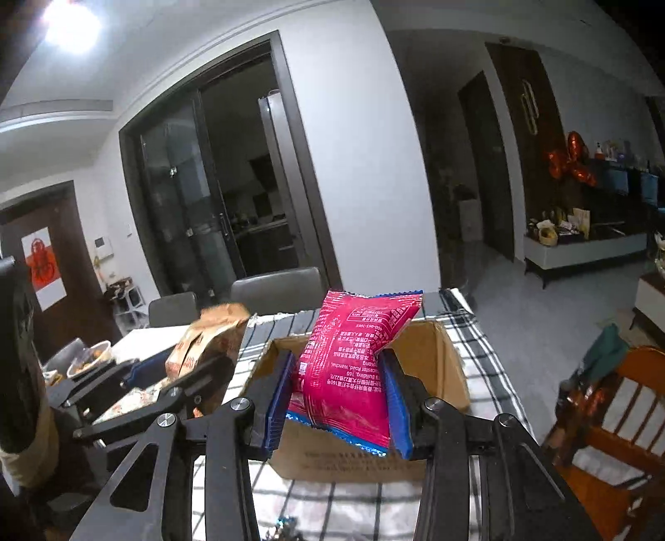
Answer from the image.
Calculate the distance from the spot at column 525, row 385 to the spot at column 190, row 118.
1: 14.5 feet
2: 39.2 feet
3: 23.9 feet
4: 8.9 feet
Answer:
4: 8.9 feet
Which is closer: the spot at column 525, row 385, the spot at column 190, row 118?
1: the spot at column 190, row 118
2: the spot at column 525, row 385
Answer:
2: the spot at column 525, row 385
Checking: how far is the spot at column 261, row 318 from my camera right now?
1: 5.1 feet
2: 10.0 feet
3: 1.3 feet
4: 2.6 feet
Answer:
4: 2.6 feet
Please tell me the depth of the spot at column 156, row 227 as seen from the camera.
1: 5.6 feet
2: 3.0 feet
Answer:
1: 5.6 feet
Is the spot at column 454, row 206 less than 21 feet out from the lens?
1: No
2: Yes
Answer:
2: Yes
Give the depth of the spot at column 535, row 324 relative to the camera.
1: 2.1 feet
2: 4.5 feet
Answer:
2: 4.5 feet
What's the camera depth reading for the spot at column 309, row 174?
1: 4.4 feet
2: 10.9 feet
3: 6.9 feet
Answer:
1: 4.4 feet
